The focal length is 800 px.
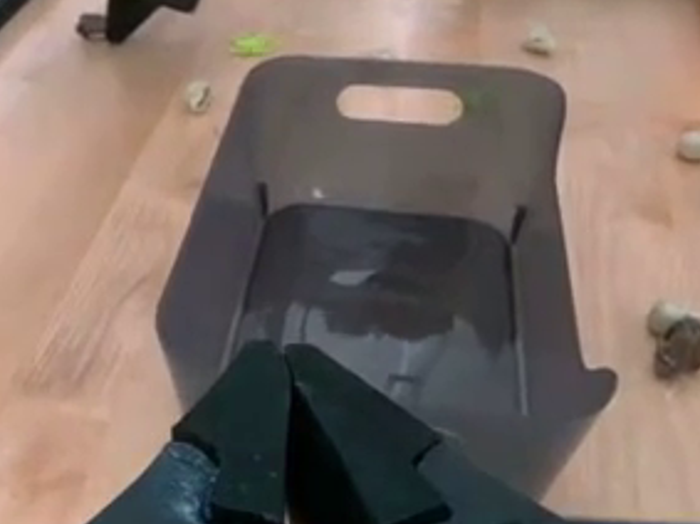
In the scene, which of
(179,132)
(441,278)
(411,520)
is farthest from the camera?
(179,132)

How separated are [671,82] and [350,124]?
24.5 cm

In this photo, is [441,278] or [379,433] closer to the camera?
[379,433]

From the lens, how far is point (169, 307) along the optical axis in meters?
0.26

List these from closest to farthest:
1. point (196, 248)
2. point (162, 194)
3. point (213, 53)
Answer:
point (196, 248)
point (162, 194)
point (213, 53)

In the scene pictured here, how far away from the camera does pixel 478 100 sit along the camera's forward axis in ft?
1.26

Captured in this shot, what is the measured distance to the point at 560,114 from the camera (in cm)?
36.4

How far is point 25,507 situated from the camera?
286 millimetres

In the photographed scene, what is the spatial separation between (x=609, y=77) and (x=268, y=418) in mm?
508

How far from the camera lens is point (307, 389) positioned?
0.293 feet

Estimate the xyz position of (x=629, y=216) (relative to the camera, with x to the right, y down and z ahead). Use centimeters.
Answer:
(13.8, -2.3, 43.8)

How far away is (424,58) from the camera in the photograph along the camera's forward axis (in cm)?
55.7

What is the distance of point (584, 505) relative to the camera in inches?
12.15

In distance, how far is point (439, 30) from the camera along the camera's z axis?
585mm

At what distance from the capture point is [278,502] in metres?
0.07

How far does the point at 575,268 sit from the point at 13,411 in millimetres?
266

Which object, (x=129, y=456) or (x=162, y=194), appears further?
(x=162, y=194)

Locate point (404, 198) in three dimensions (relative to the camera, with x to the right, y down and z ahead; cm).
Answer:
(2.6, -3.2, 42.1)

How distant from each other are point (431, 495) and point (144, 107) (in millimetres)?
467

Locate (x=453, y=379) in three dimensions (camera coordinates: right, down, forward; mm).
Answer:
(41, 49, 348)

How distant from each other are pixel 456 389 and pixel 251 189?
12.9cm

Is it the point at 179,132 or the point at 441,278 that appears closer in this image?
the point at 441,278

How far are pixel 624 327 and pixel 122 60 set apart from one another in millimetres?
364
